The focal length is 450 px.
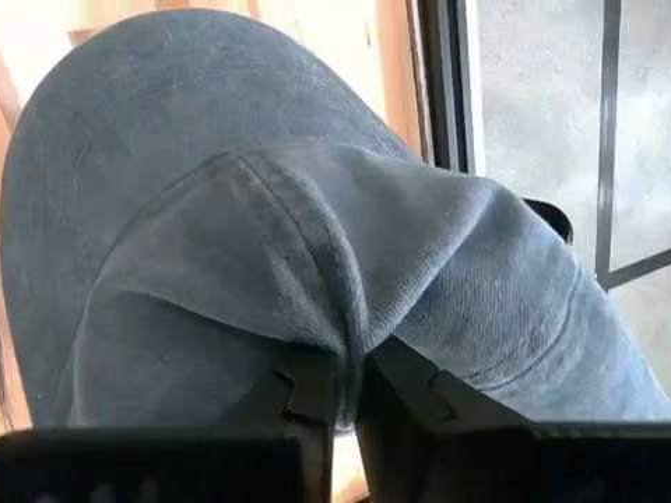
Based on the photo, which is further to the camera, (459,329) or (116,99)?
(116,99)

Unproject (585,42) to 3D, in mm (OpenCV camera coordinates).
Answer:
(776, -653, 1457)

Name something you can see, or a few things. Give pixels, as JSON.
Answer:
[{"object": "hat", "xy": [266, 239]}]

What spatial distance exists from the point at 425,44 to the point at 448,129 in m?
0.051

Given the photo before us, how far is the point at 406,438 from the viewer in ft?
0.213

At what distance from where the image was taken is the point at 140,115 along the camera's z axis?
12.9 cm

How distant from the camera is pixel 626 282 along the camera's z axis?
1.892 m

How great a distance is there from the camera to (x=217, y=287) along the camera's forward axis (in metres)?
0.097

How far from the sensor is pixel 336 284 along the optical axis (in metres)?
0.089

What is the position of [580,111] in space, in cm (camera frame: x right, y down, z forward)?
(79.3, -45.6, 151.7)

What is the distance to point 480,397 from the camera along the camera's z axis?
66mm

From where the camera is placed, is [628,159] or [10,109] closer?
[10,109]

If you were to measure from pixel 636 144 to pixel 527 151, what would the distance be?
0.517 meters

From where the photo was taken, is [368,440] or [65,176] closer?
[368,440]

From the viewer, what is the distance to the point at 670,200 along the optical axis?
72.51 inches

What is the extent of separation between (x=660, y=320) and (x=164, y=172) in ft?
8.022

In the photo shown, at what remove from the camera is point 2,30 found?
0.597 ft

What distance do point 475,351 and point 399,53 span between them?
0.214 metres
